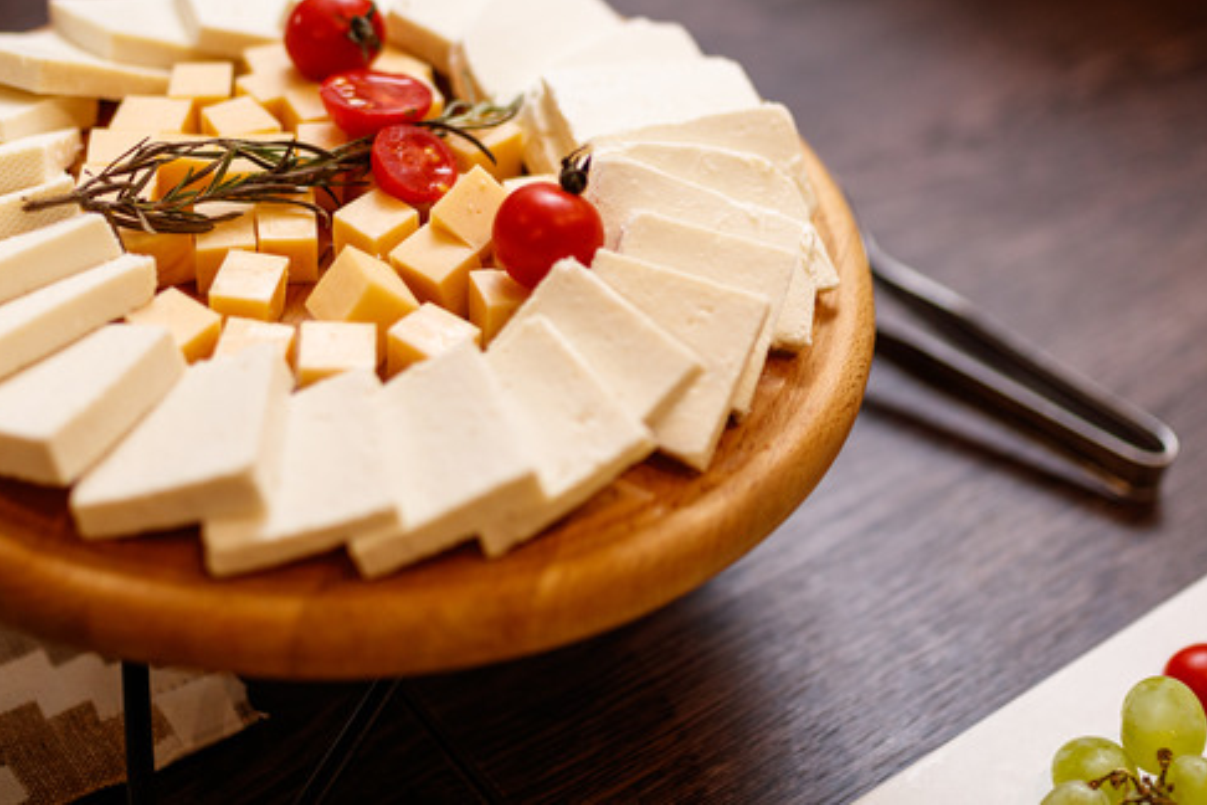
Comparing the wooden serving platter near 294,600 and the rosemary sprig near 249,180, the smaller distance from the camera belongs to the wooden serving platter.
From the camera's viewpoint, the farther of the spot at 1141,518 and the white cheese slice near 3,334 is the spot at 1141,518.
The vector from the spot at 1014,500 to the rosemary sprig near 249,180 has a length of 30.9 centimeters.
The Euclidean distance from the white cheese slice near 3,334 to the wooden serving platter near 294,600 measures 10.6 centimeters.
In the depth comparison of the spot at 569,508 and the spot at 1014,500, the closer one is the spot at 569,508.
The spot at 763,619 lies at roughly 75.6 centimeters from the camera.
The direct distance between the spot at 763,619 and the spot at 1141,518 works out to 14.8 centimeters.
